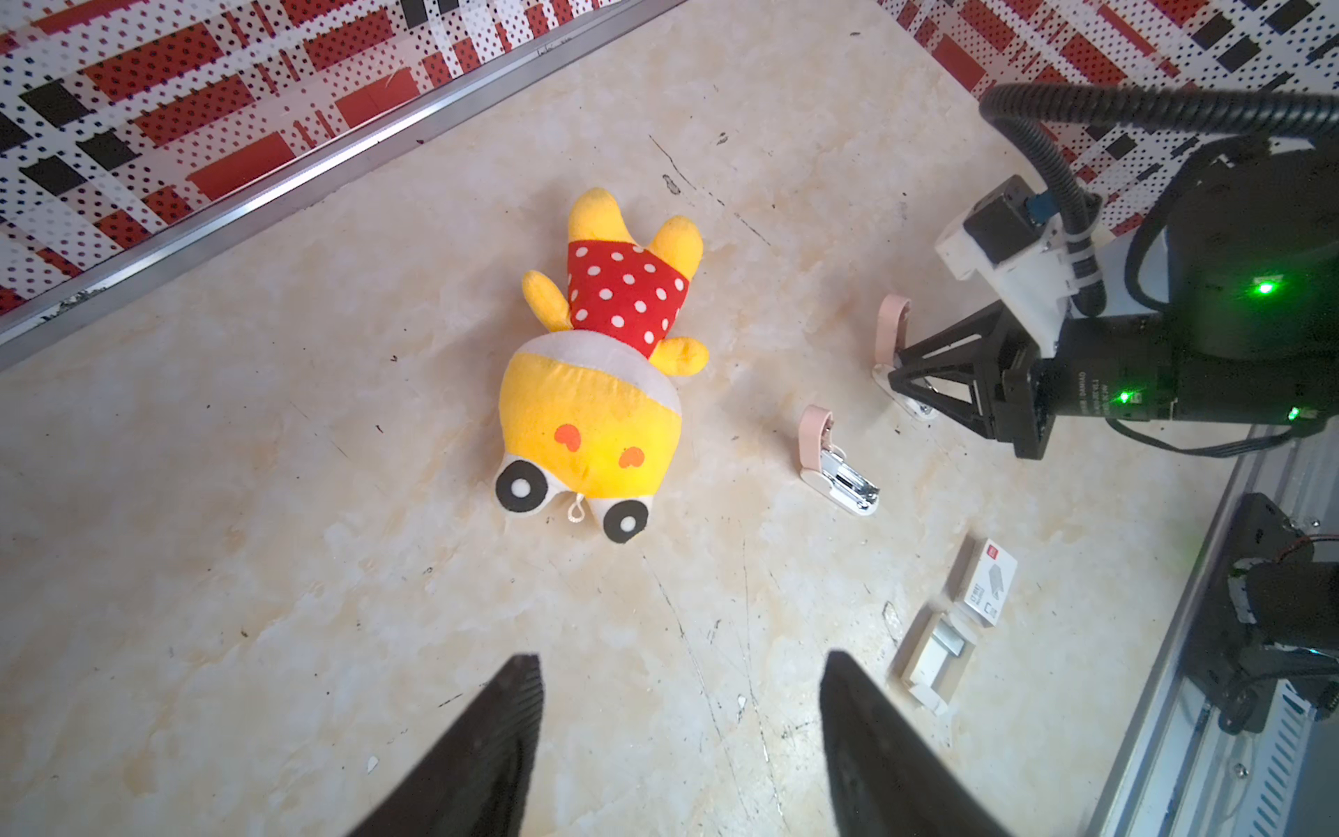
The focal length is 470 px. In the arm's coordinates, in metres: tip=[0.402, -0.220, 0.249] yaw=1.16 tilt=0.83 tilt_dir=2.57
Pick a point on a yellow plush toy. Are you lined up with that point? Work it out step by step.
Yellow plush toy: pixel (588, 402)
Going straight down, the gripper lands at: (614, 625)
Gap right in the picture ≈ -0.024 m
Gap up in the picture ≈ 0.114 m
Picture right, in the arm's axes = (cos(yaw), sin(yaw)) = (cos(1.16), sin(1.16)) = (0.399, 0.917)
Picture up, in the arm's axes = (-sin(yaw), cos(yaw)) = (-0.917, 0.399)
Move = gap right × picture right + gap up × picture up = -0.024 × (0.399, 0.917) + 0.114 × (-0.917, 0.399) = (-0.114, 0.023) m
Target = tip + move = (0.402, -0.220) + (-0.114, 0.023) = (0.288, -0.197) m
Length of the move = √((-0.114)² + 0.023²) = 0.116 m
Lined up (within 0.02 m)? 0.116 ≥ 0.02, so no
